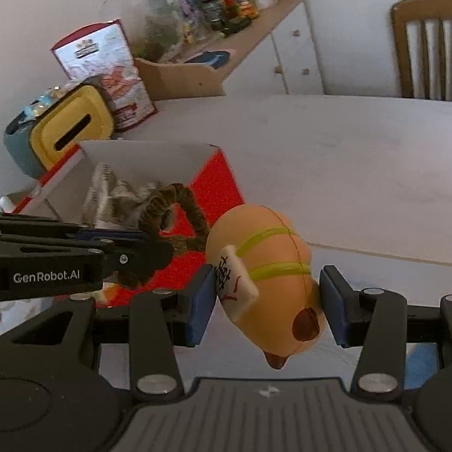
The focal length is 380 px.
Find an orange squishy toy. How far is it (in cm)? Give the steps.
Position in the image: (266, 286)
Edge pixels: (224, 299), (311, 269)
Size in the image = √((311 - 224)² + (299 - 269)²) = 92 px
Physical size ≈ 3.4 cm
Distance from the camera = focal length × physical size / size in the image = 380 × 3.4 / 92 = 14.0 cm
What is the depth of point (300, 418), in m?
0.049
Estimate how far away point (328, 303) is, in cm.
11.7
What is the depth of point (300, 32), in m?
1.109
